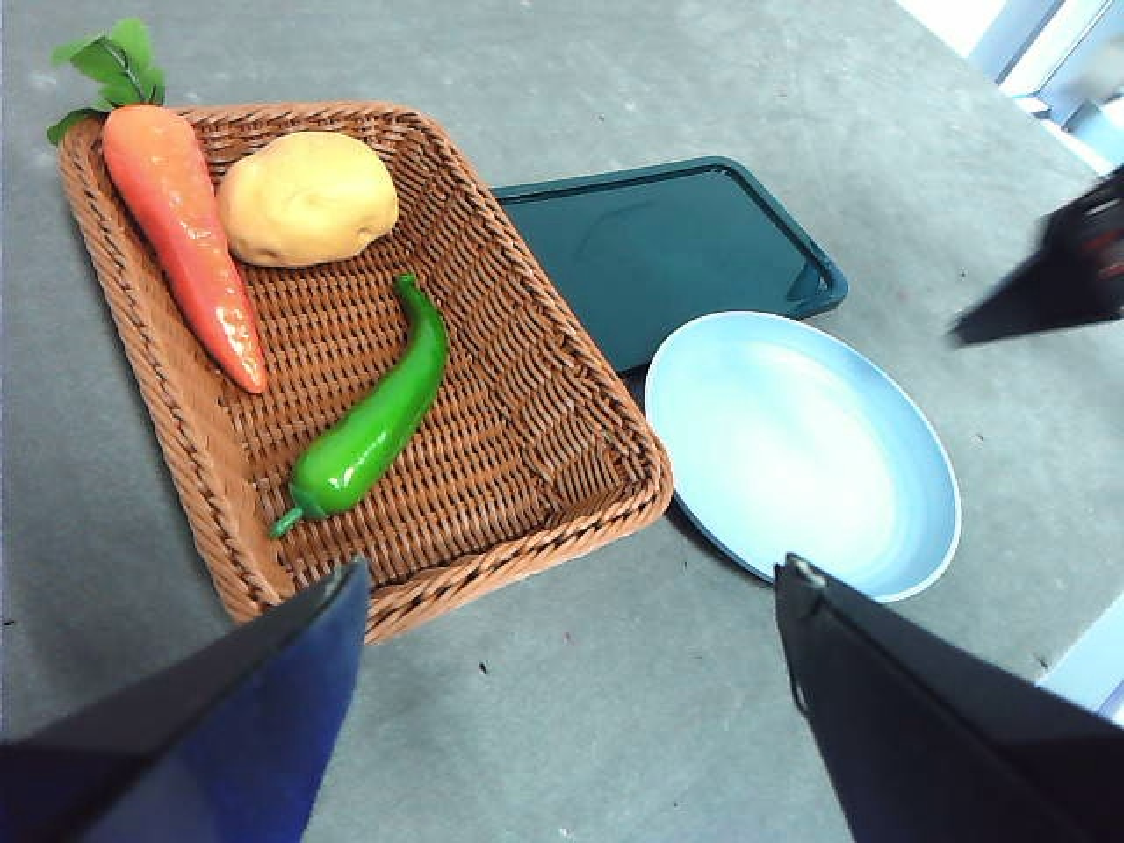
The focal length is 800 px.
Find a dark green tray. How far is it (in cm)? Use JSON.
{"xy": [668, 244], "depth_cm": 56.5}
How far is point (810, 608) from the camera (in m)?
0.116
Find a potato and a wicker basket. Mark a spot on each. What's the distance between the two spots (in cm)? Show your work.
Potato: pixel (308, 199), depth ≈ 39.2 cm
Wicker basket: pixel (525, 439), depth ≈ 41.2 cm
Gap in the image plane ≈ 15.8 cm
Depth gap = 41.2 − 39.2 = 2.0 cm
Total distance = √(gap in the image plane² + depth gap²) = √(15.8² + 2.0²) = 15.9 cm
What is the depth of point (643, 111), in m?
0.665
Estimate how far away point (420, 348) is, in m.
0.402
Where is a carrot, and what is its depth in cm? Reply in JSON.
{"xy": [181, 237], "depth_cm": 36.2}
